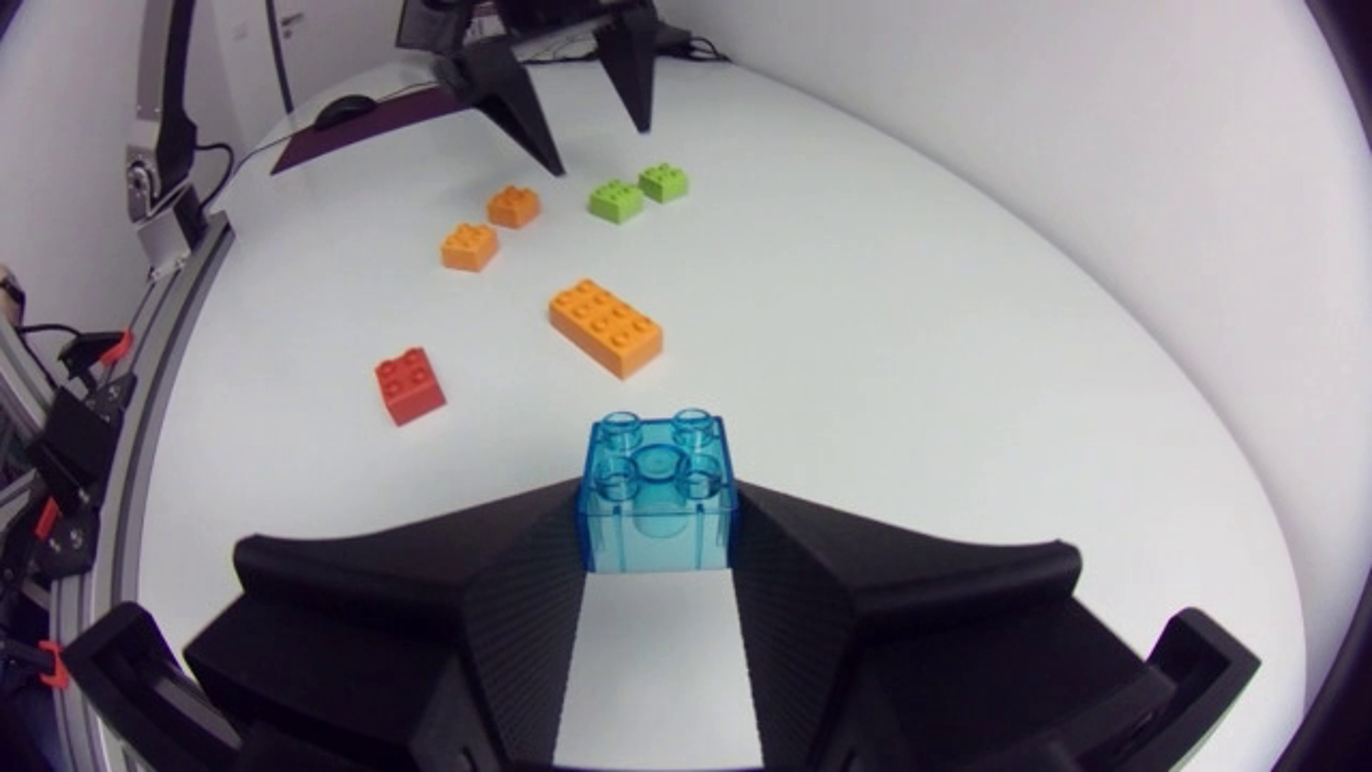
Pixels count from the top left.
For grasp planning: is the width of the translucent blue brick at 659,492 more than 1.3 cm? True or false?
true

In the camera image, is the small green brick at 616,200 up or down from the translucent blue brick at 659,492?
up

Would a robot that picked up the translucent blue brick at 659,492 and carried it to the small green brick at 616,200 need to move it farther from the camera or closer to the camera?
farther

